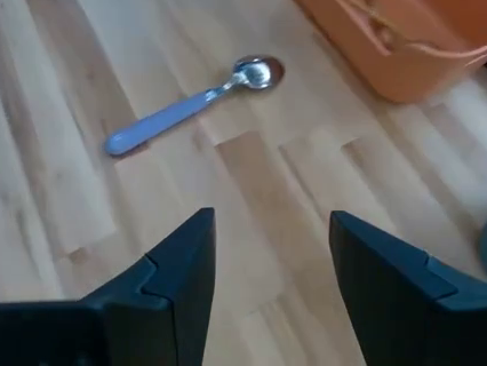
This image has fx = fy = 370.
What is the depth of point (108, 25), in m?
0.329
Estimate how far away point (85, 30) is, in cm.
32.3
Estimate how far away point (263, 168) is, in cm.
28.3
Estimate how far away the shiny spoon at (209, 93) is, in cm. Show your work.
Real size: about 16.0 cm
Endpoints: (108, 139), (280, 62)
Size in pixels = sqrt((280 - 108)^2 + (139 - 62)^2) = 188 px
Depth = focal length * real size / size in pixels = 370 * 16.0 / 188 = 31.5 cm
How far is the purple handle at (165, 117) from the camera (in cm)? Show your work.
Real size: about 9.3 cm
Endpoints: (107, 150), (211, 91)
Size in pixels = sqrt((211 - 107)^2 + (150 - 91)^2) = 120 px
Depth = focal length * real size / size in pixels = 370 * 9.3 / 120 = 28.7 cm
